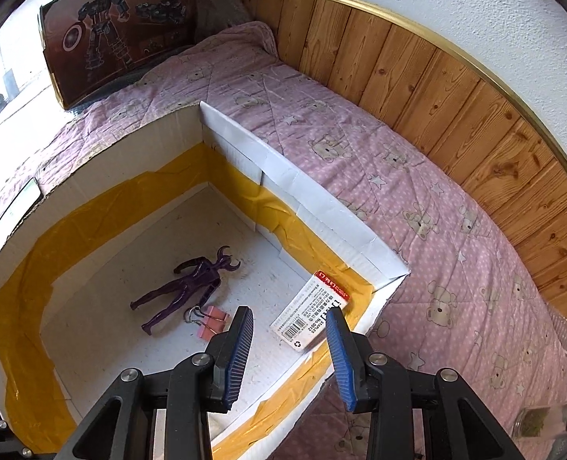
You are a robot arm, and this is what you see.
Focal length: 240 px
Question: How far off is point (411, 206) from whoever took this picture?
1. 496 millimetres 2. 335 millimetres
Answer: 2.

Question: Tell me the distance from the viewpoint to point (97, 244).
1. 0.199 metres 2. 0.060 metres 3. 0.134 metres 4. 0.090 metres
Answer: 1.

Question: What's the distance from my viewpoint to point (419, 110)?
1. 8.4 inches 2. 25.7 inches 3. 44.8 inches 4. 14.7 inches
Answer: 4.

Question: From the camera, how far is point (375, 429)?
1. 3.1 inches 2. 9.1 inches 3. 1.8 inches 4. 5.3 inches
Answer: 3.

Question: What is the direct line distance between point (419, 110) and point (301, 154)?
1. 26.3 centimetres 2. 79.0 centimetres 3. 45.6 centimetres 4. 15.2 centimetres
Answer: 1.

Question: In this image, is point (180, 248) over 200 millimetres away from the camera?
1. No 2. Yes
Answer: 2.

